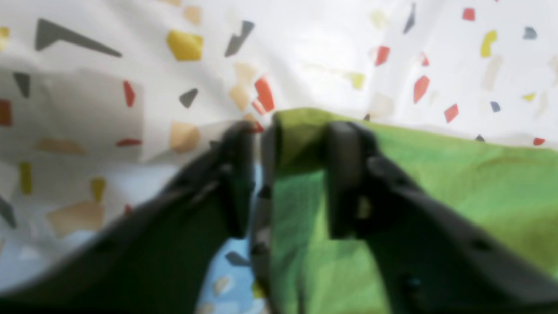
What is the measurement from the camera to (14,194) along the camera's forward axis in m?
0.105

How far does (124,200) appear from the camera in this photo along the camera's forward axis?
0.368ft

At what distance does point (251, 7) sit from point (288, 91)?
0.033 metres

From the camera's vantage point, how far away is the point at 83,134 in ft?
0.336

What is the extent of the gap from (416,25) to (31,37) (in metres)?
0.142

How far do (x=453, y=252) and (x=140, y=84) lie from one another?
10.9 centimetres

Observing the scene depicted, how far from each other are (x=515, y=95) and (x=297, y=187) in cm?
12.3

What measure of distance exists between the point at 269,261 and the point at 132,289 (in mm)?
71

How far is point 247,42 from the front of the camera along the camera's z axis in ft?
0.341

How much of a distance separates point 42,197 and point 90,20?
0.221ft

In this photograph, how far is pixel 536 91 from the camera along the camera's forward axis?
0.133 m

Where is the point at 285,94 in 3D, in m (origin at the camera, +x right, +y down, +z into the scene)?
(0.003, -0.025, 0.111)

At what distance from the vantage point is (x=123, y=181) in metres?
0.111

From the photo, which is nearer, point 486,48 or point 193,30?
point 193,30

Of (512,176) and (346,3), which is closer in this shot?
(346,3)

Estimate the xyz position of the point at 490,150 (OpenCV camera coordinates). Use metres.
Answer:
(0.107, -0.003, 0.132)

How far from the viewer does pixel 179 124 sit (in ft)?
0.356

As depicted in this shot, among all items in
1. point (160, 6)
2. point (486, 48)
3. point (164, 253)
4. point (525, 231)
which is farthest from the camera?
point (525, 231)

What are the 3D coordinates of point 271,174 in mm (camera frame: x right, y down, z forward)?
(-3, 7, 112)

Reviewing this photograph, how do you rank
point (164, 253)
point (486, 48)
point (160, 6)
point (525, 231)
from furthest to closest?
1. point (525, 231)
2. point (486, 48)
3. point (160, 6)
4. point (164, 253)

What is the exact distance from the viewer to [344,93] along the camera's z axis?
11.5cm

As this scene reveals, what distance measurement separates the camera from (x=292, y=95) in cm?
11.1

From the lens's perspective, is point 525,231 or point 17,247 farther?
point 525,231
